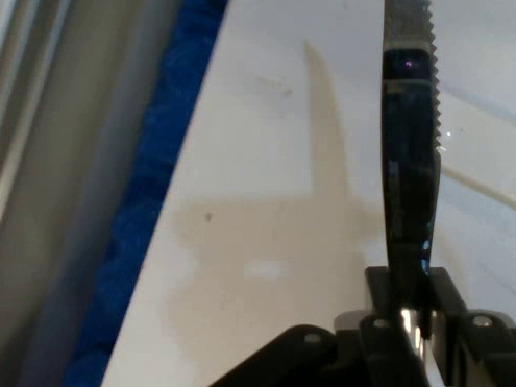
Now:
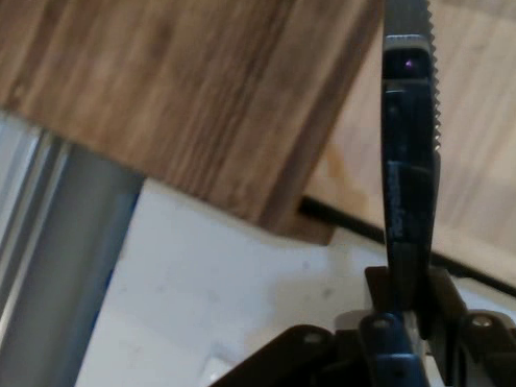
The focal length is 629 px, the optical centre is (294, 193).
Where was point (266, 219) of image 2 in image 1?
out of view
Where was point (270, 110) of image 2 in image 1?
out of view
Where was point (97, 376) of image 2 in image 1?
[213, 130]
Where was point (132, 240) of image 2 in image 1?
out of view
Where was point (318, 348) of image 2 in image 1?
on the gripper
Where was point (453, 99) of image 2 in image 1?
out of view
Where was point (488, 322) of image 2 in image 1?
on the gripper
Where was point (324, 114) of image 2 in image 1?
out of view
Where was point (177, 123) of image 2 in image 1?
out of view
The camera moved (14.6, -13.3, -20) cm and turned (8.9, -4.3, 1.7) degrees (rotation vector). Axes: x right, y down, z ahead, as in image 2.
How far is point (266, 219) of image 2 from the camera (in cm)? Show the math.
Same point in image 1: out of view, so can't triangulate
Estimated depth ≈ 37.7 cm
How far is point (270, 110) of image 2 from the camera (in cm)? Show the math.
Same point in image 1: out of view, so can't triangulate
Estimated depth ≈ 37.7 cm
